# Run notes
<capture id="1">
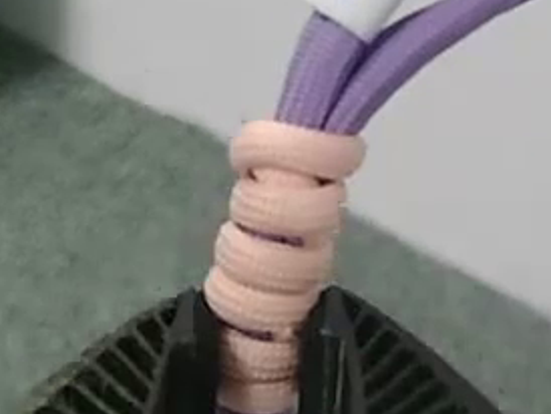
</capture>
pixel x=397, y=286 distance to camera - 50 cm.
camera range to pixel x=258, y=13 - 50 cm.
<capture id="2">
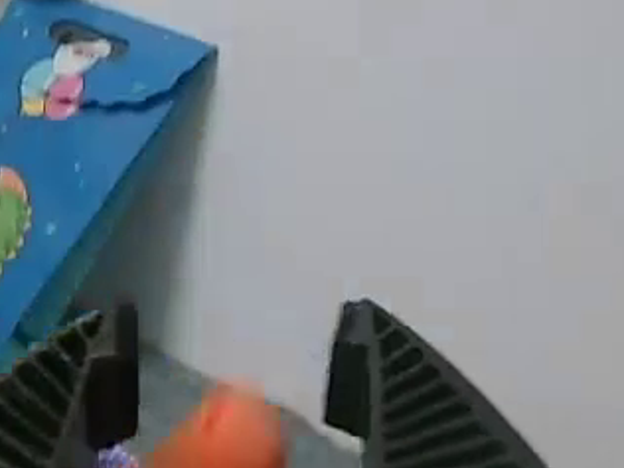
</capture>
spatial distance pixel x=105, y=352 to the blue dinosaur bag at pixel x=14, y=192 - 49 cm.
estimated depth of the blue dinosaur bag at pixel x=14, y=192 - 57 cm.
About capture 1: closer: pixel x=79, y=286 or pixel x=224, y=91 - Pixel x=79, y=286.
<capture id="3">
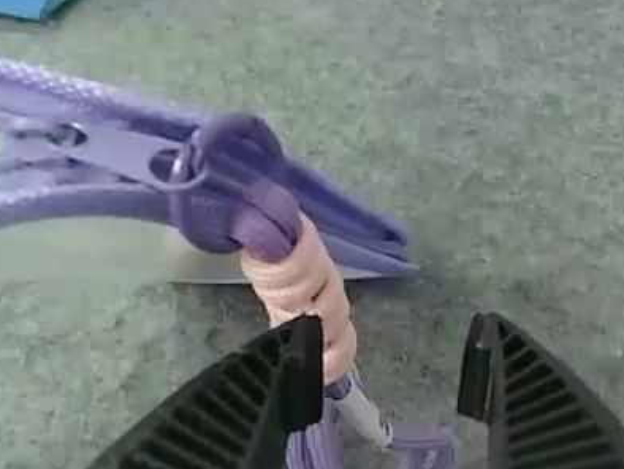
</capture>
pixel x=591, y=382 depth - 25 cm.
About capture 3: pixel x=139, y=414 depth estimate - 30 cm.
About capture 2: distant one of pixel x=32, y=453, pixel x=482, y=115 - Pixel x=482, y=115.
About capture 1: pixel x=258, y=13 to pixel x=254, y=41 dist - 2 cm.
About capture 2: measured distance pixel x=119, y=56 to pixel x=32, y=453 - 53 cm.
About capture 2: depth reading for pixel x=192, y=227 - 61 cm.
